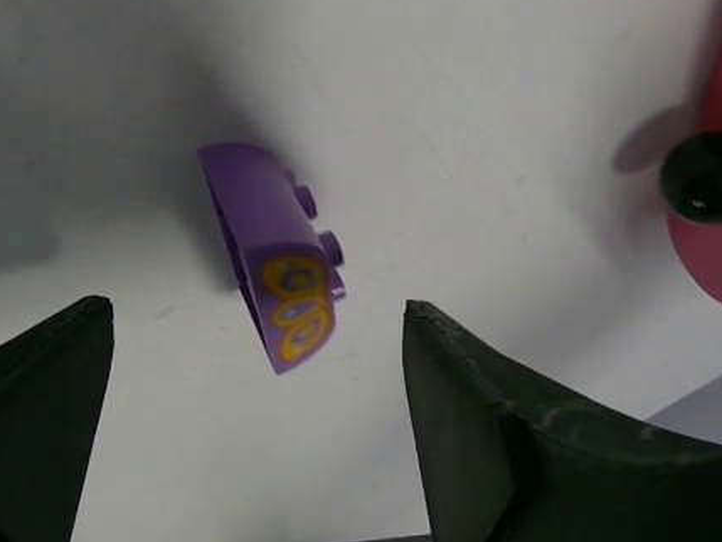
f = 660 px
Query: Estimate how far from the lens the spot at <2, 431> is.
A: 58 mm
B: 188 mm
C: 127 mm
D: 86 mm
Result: D: 86 mm
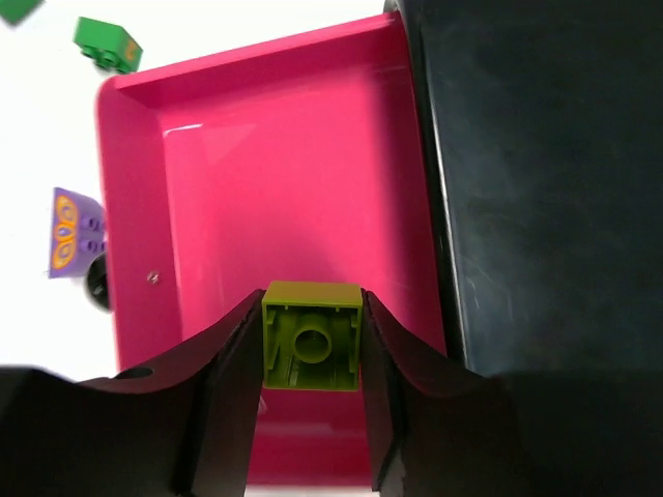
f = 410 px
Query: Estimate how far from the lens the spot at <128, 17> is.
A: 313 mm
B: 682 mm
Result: A: 313 mm
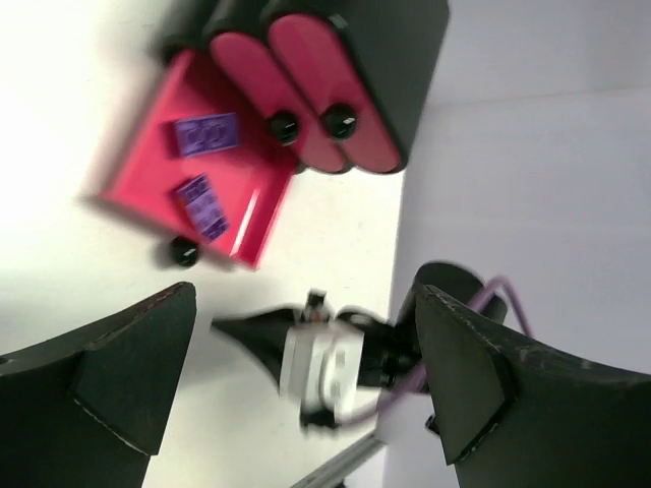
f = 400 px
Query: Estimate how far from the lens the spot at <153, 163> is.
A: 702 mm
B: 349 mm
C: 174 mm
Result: B: 349 mm
